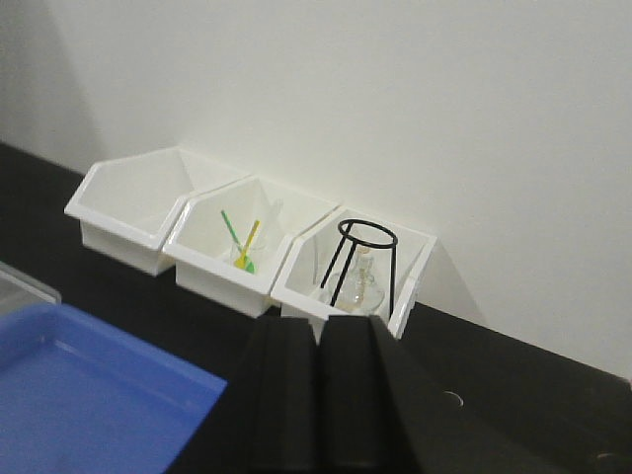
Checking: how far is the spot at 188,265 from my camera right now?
627 mm
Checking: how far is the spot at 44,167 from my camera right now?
926 mm
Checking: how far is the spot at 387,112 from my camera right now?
705 mm
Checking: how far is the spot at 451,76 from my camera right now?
663 mm
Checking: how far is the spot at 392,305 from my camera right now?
674 mm
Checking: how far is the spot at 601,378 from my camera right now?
678 mm
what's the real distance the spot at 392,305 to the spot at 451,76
322 mm
